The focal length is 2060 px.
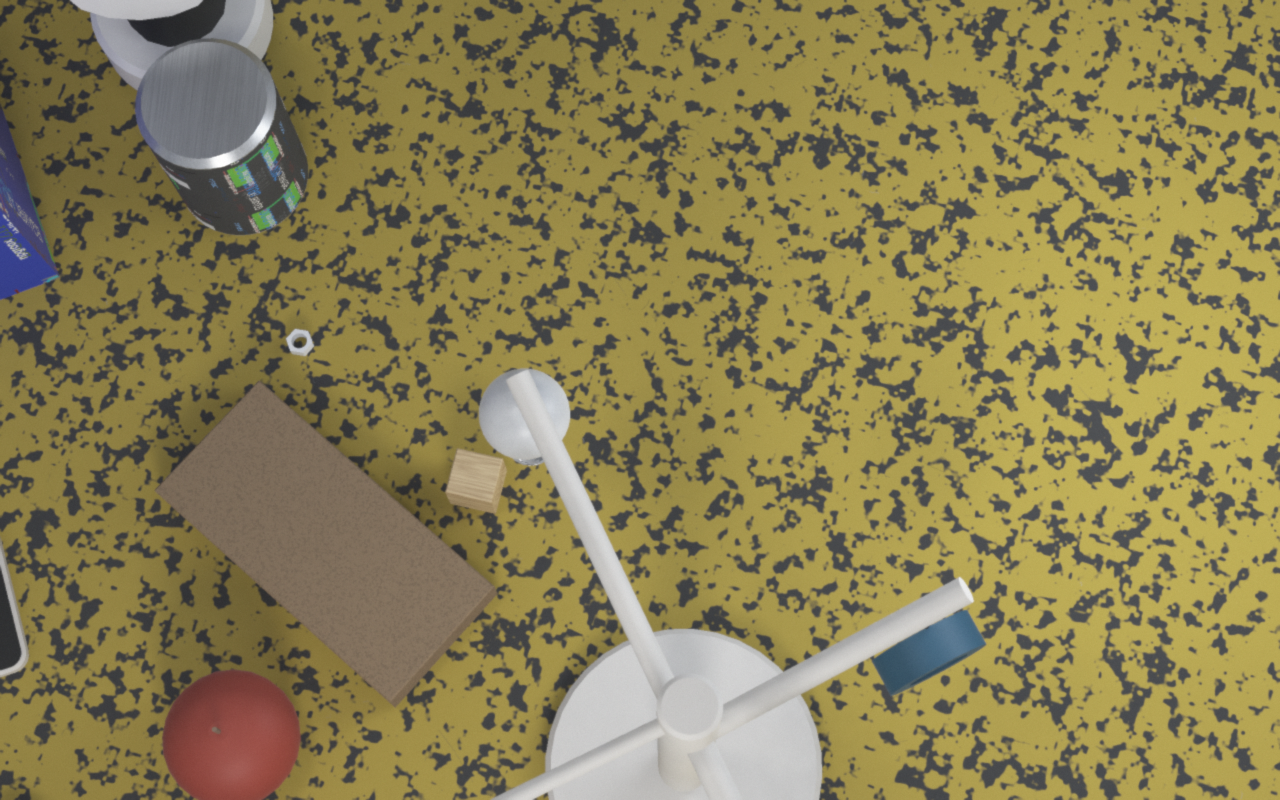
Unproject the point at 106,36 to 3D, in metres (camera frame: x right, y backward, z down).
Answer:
(-0.302, -1.166, -0.206)

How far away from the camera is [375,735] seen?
43.14 inches

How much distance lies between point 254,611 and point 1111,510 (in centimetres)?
47.0

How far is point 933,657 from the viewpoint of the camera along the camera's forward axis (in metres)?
0.984

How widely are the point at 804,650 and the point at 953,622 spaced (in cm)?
13.2

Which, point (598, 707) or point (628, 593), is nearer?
point (628, 593)

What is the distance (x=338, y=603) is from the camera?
42.90 inches

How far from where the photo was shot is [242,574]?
111.9 cm

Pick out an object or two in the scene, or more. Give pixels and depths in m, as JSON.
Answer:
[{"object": "nut", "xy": [295, 336], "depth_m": 1.150}]

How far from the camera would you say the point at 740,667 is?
108.9 centimetres

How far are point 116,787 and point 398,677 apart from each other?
0.534ft

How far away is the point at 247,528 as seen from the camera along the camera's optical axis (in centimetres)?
110.1

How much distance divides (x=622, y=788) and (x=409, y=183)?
1.196ft

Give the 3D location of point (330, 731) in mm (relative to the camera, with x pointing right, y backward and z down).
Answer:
(-165, -1096, 177)

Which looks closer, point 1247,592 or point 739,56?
point 1247,592

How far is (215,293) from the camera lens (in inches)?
45.73

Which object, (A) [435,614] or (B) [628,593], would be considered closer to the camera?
(B) [628,593]

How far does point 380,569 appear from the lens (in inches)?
43.08
